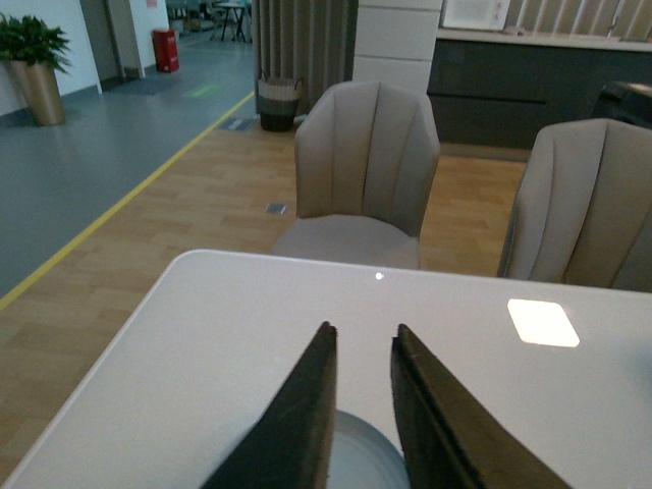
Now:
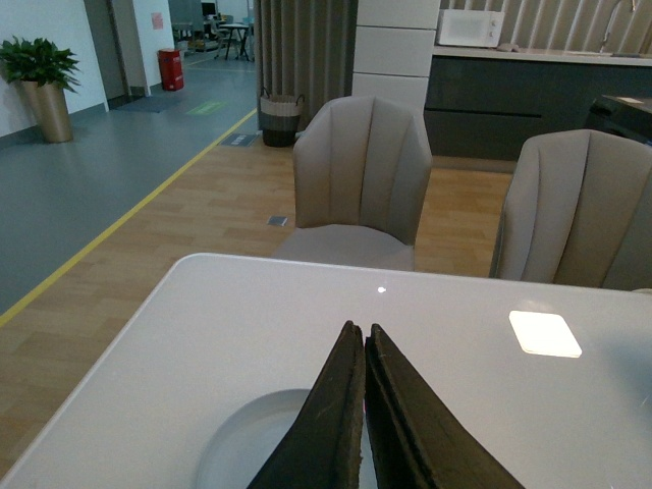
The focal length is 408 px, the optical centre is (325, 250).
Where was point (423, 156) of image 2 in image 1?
[430, 145]
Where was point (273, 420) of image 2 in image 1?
hidden
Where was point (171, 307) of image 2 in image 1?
[169, 308]
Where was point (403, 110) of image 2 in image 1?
[410, 96]
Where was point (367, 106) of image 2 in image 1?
[372, 92]
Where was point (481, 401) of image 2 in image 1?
[502, 414]
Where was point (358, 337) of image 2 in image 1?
on the gripper
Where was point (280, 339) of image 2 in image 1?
[286, 344]
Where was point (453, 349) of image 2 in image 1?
[470, 356]
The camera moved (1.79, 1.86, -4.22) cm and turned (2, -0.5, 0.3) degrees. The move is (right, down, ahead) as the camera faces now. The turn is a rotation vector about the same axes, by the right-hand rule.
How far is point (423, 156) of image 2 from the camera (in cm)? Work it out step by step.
Same point in image 1: (430, 145)
Lens distortion: small
Corrected for the turn = (430, 145) rotated by (-2, 0.5, -0.3) degrees = (432, 159)
Shift in x = 432 - 423 = 9 px, too small to triangulate
Depth ≈ 113.5 cm
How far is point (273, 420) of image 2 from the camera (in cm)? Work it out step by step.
Same point in image 1: hidden, so can't triangulate
Depth ≈ 46.3 cm
